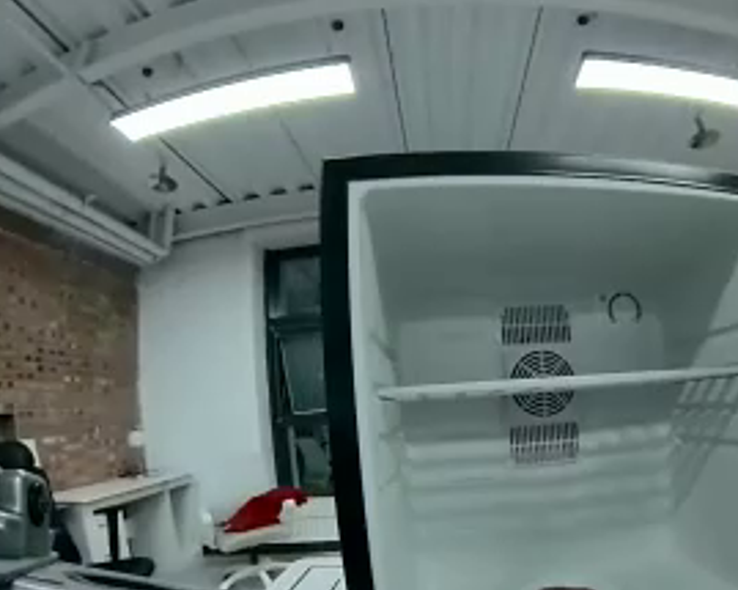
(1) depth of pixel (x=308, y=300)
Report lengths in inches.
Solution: 153.8 inches
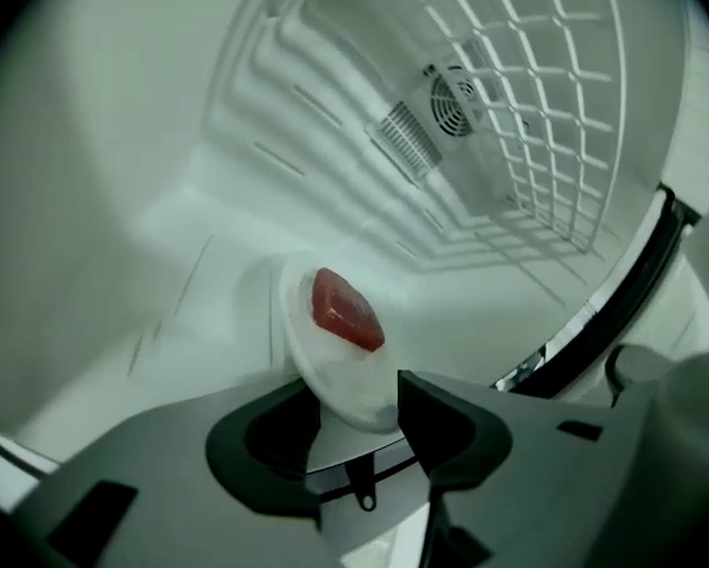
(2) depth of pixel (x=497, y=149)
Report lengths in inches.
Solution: 6.2 inches
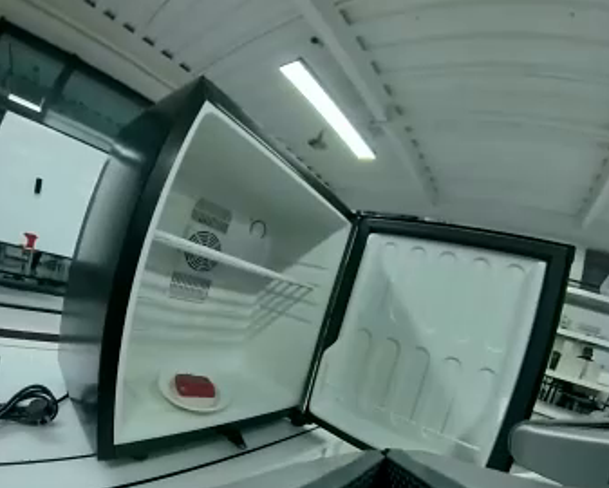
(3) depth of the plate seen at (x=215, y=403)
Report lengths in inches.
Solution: 17.1 inches
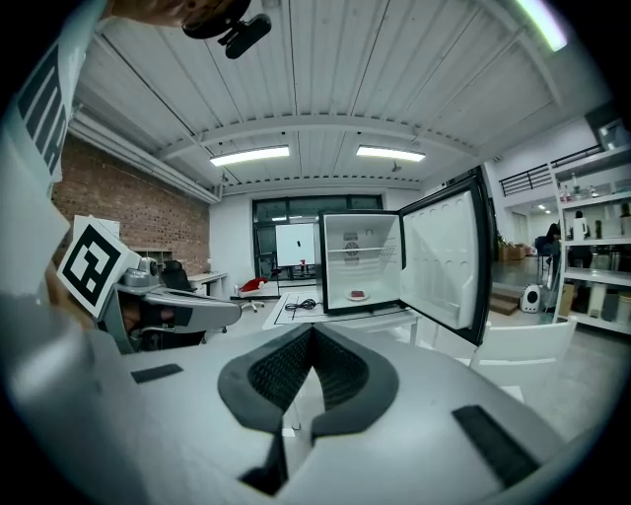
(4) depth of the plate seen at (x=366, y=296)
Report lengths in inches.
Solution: 28.5 inches
